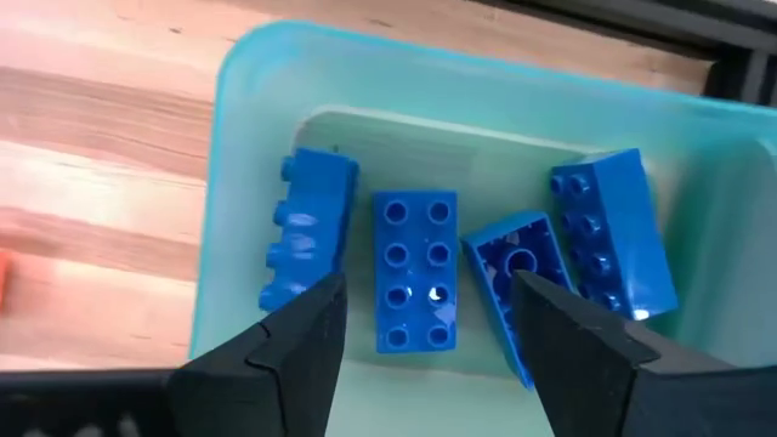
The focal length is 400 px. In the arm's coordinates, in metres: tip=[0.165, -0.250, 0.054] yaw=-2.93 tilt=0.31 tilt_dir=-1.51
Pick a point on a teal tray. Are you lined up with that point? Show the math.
Teal tray: at (249, 182)
Going straight down, the gripper lands at: (417, 261)
Error right in the image ≈ -0.071 m
Error up in the image ≈ 0.031 m
Image right, in the arm's axes = (cos(yaw), sin(yaw)) = (cos(-2.93), sin(-2.93)) = (-0.978, -0.210)
Image up, in the arm's axes = (-sin(yaw), cos(yaw)) = (0.210, -0.978)
Move = error right · image right + error up · image up = -0.071 · (-0.978, -0.210) + 0.031 · (0.210, -0.978) = (0.076, -0.015) m
Goal = tip + move = (0.165, -0.250) + (0.076, -0.015) = (0.241, -0.265) m
Length of the move = √(0.076² + (-0.015)²) = 0.077 m
Lined up (within 0.02 m)? 0.077 ≥ 0.02, so no
